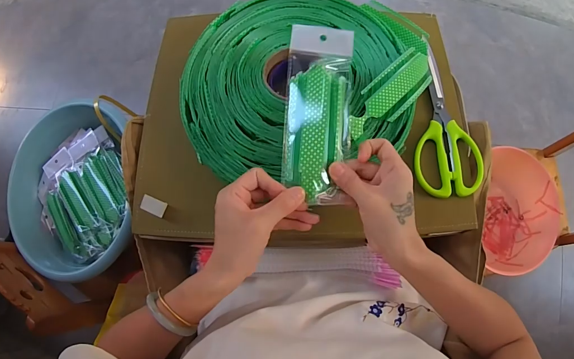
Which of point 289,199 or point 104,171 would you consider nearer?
point 289,199

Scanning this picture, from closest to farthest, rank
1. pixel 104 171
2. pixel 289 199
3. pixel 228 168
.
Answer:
1. pixel 289 199
2. pixel 228 168
3. pixel 104 171

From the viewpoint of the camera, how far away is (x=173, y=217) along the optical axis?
417 mm

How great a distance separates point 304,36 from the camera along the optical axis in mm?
352

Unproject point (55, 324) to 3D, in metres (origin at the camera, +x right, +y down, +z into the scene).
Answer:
(-0.376, 0.243, 0.426)

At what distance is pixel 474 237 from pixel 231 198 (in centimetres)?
34.0

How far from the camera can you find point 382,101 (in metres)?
0.386

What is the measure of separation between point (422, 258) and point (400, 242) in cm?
2.8

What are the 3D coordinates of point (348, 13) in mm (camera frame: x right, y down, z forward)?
(82, -229, 429)

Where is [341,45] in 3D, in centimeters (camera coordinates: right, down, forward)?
(5.9, -14.7, 35.4)

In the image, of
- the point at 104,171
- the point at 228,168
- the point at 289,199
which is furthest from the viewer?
the point at 104,171

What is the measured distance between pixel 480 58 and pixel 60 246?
1.316m

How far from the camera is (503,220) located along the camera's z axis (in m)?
0.609

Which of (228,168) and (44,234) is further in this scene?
(44,234)

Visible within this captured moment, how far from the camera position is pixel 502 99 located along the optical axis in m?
0.929

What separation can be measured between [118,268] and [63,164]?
23.7 centimetres

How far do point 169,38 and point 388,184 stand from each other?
15.72 inches

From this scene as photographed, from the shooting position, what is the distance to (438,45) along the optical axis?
1.514ft

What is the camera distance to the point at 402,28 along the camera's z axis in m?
0.428

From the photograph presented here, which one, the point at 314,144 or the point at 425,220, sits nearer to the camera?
the point at 314,144

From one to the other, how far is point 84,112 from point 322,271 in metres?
0.589

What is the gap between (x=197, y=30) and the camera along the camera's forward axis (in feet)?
1.608

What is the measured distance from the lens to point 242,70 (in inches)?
15.96
